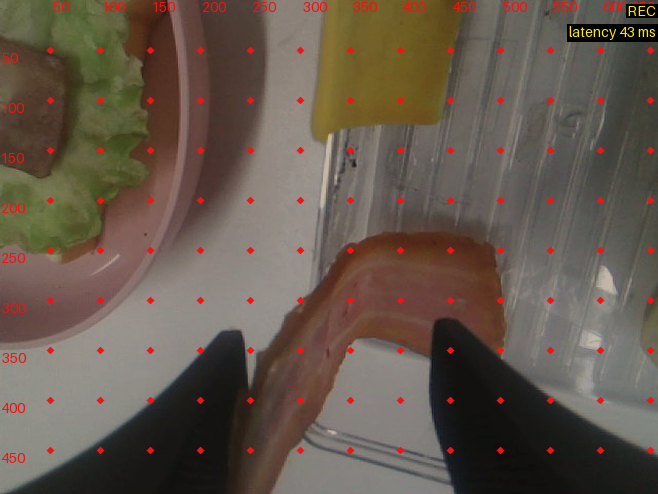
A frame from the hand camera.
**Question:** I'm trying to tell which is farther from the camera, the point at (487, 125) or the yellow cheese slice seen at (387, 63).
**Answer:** point at (487, 125)

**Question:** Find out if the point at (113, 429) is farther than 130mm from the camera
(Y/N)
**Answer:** Y

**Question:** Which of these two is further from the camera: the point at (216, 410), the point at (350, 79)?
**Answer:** point at (350, 79)

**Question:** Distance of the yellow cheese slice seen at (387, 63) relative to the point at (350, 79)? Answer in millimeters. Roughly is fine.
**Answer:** 24

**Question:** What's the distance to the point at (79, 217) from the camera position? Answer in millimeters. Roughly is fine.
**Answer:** 186

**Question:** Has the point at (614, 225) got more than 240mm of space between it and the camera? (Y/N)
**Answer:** N

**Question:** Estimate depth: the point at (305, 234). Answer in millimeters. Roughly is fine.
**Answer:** 201

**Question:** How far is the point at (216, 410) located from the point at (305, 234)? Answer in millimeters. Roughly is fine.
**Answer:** 114

